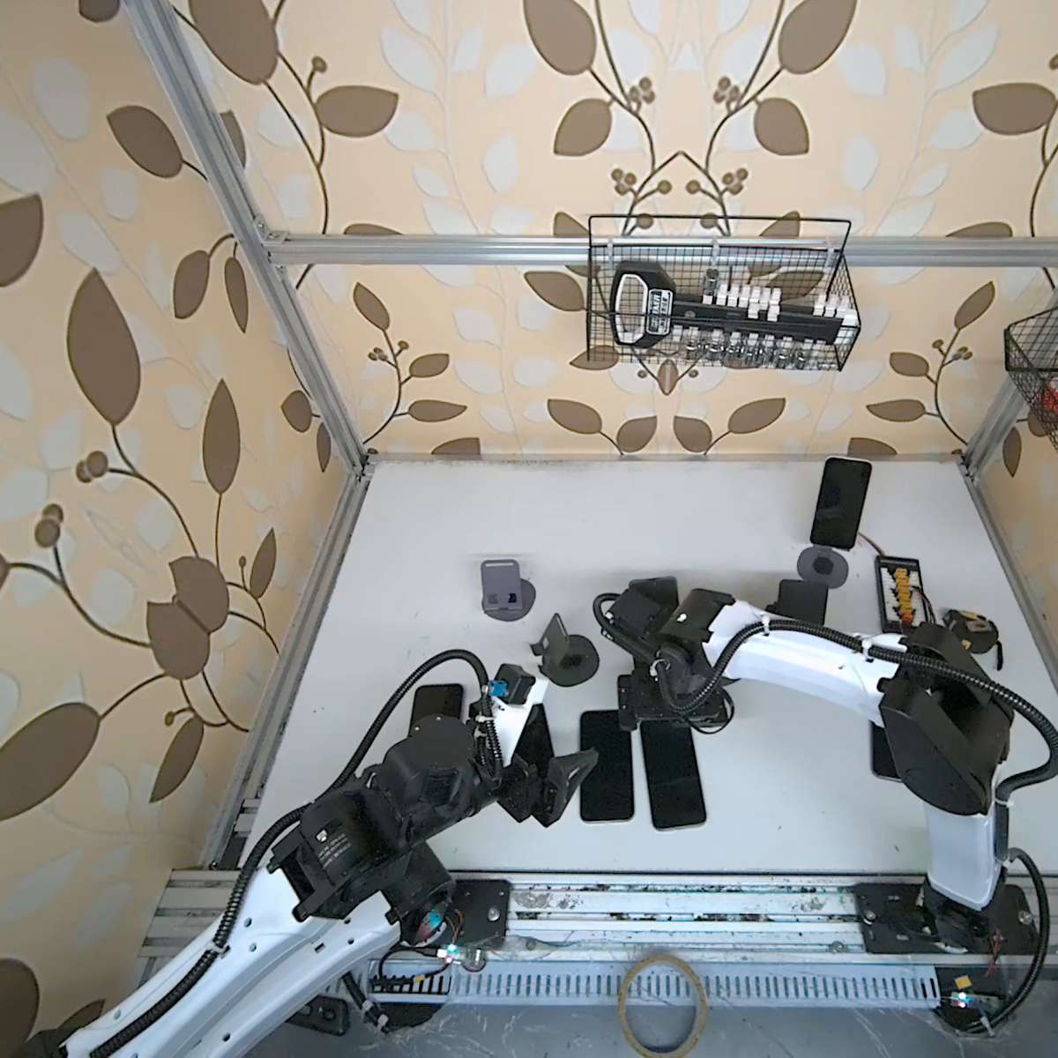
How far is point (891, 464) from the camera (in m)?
1.26
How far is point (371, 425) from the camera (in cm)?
122.1
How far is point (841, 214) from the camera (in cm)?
90.9
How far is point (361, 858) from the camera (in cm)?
51.8
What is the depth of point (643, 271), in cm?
82.2
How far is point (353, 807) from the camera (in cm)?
55.5
